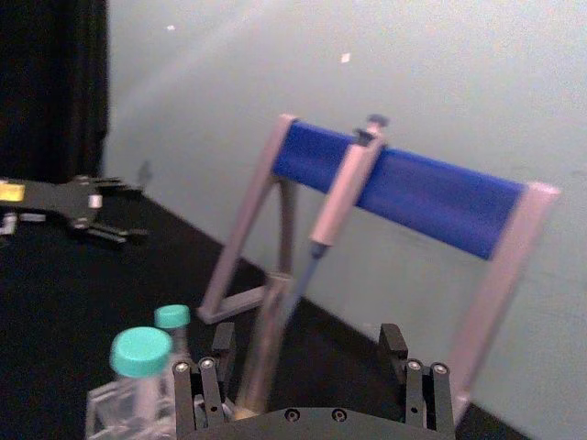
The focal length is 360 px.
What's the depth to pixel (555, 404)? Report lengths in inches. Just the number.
15.3
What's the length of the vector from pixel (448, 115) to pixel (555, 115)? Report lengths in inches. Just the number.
4.1
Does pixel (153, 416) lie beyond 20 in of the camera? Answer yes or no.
no
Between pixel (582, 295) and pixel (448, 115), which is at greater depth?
pixel (448, 115)
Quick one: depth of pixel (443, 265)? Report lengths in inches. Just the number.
17.6
